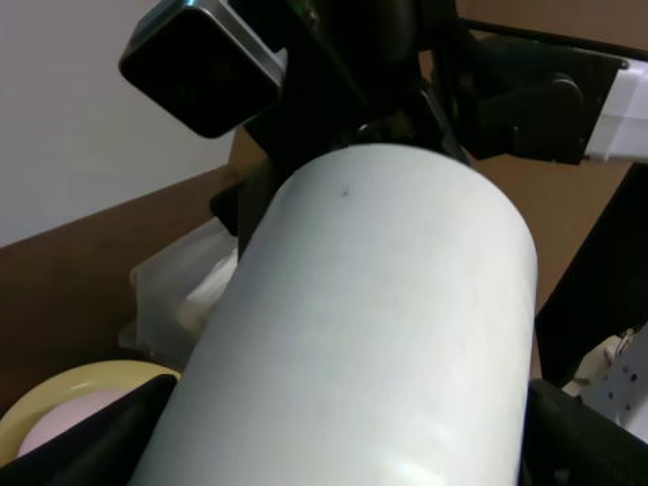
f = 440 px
the depth at pixel (116, 288)?
Answer: It's 62.2 cm away.
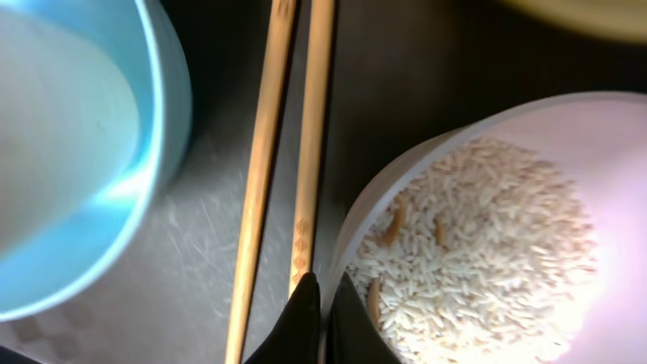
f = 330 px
the depth at pixel (370, 179)?
Answer: It's 12.3 cm away.
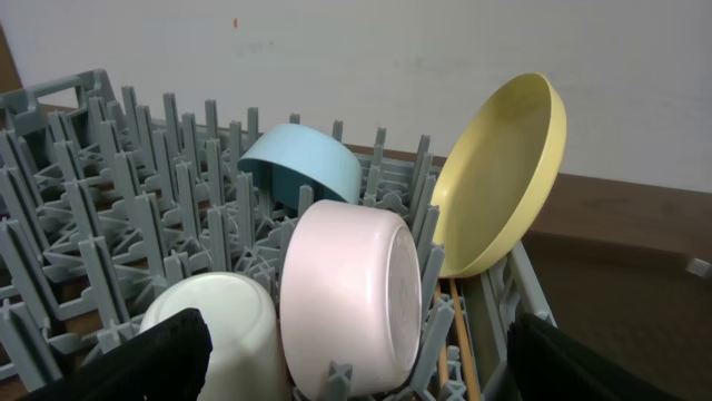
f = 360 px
the depth at pixel (585, 235)?
Answer: It's 47.0 cm away.
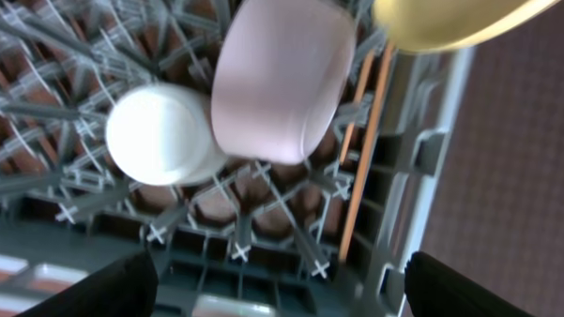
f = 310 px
the depth at pixel (173, 51)?
Answer: It's 25.5 cm away.
